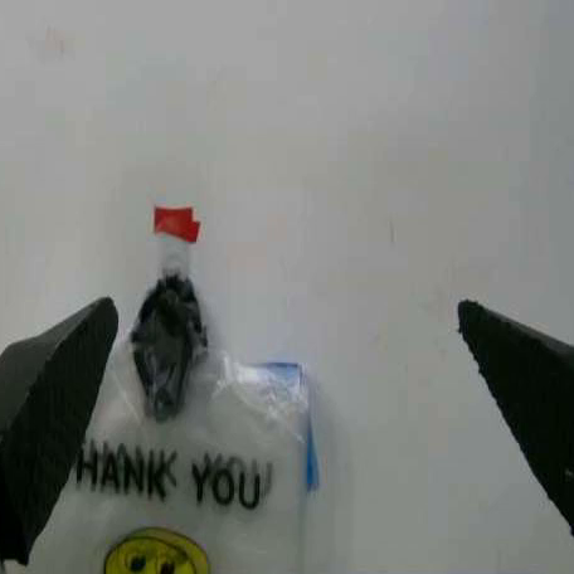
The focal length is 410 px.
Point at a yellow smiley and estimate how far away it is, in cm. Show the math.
Pixel: (150, 554)
Opposite edges: (108, 554), (204, 553)
Span in pixels = sqrt((204 - 108)**2 + (554 - 553)**2) = 96 px
True span ~ 11.0 cm
Distance from the camera = focal length * true span / span in pixels = 410 * 11.0 / 96 = 47.0 cm
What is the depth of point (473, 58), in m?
0.462
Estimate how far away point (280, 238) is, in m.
0.488
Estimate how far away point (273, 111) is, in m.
0.494
